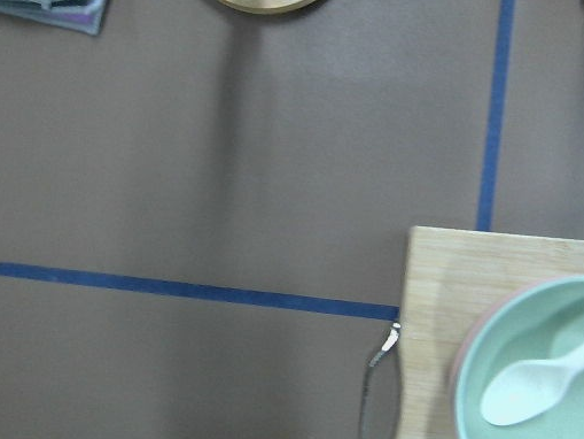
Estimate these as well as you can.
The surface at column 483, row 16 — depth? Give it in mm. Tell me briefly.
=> The surface at column 483, row 16 lies at roughly 371 millimetres from the camera.
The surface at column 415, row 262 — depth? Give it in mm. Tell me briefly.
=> The surface at column 415, row 262 lies at roughly 343 millimetres from the camera.
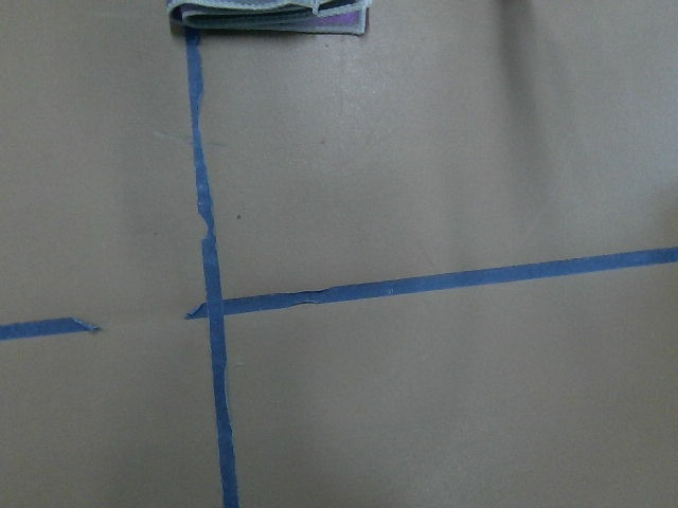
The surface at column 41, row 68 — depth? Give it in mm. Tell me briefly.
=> The surface at column 41, row 68 lies at roughly 328 millimetres from the camera.
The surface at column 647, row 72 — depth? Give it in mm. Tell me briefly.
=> The surface at column 647, row 72 lies at roughly 336 millimetres from the camera.
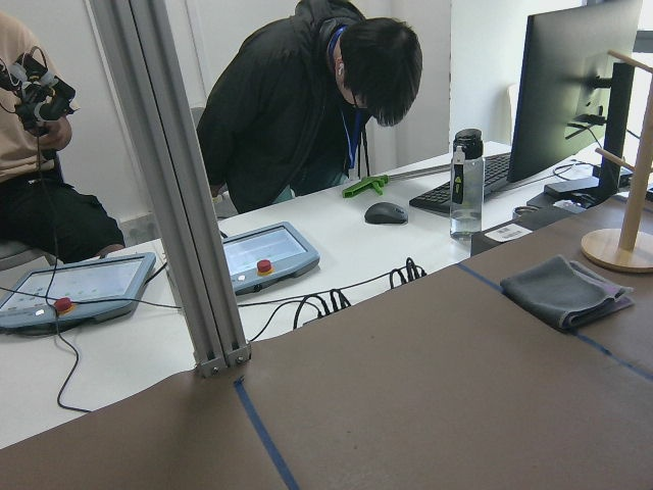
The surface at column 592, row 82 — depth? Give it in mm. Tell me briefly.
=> The surface at column 592, row 82 lies at roughly 1037 millimetres from the camera.
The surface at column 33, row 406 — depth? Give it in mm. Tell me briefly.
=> The surface at column 33, row 406 lies at roughly 738 millimetres from the camera.
